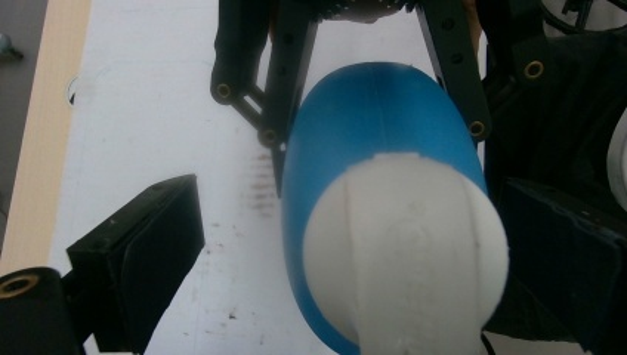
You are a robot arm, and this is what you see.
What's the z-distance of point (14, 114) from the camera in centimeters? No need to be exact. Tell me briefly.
Roughly 134 cm.

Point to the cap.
(407, 244)

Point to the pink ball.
This image doesn't seem to have a pink ball in it.

